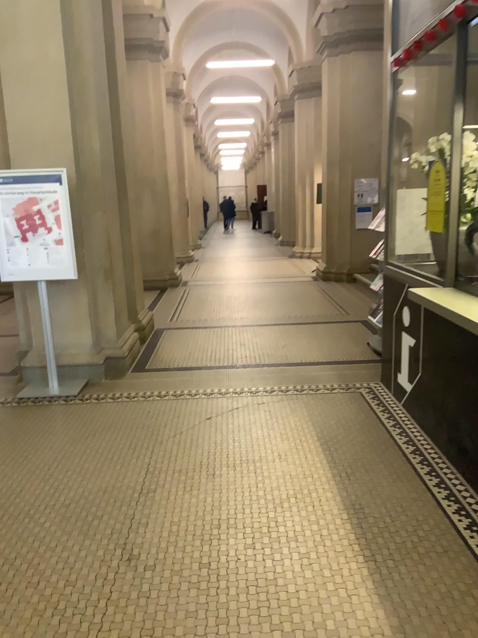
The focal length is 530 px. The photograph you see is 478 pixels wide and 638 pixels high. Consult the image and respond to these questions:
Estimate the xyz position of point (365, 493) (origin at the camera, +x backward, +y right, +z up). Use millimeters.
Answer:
(-2771, 668, -947)

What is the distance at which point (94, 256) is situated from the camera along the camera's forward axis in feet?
15.6

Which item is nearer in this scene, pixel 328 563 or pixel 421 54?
pixel 328 563

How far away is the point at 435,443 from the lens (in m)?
3.21

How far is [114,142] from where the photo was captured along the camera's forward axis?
4684 mm

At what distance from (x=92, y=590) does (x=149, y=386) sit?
94.4 inches

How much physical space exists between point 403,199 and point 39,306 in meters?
3.03

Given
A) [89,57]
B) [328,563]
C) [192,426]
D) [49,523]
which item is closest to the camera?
[328,563]

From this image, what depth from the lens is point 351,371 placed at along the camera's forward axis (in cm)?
466

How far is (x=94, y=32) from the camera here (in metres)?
4.45

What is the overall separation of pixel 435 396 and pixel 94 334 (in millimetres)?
3053

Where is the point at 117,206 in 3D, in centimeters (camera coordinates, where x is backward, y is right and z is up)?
(-485, -110, 96)

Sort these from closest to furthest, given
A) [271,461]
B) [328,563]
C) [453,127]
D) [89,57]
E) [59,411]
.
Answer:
[328,563] < [453,127] < [271,461] < [59,411] < [89,57]

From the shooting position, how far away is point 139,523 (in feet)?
8.46

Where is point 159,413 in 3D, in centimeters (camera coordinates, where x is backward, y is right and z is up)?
(-393, -58, -75)

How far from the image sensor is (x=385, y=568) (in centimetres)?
221

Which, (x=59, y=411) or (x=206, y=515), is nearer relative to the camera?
(x=206, y=515)

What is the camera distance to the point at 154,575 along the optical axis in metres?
2.21

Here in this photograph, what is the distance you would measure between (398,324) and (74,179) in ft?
9.54

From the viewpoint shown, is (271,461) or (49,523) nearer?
(49,523)

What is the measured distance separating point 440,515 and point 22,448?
2.53m

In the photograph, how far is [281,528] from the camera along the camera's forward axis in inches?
98.4

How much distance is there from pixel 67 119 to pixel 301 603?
3930mm
